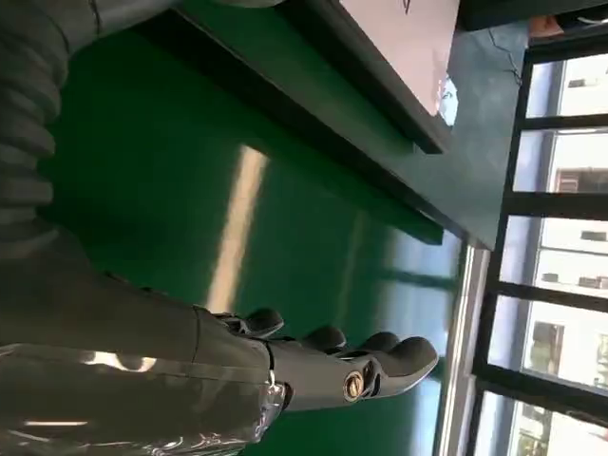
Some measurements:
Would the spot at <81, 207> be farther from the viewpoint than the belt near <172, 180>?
no
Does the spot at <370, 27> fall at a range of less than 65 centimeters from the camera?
yes
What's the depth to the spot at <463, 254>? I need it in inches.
30.7 inches
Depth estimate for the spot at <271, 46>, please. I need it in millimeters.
300 millimeters
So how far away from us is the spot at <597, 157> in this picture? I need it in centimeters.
240.9 centimeters
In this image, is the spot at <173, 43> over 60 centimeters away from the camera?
no
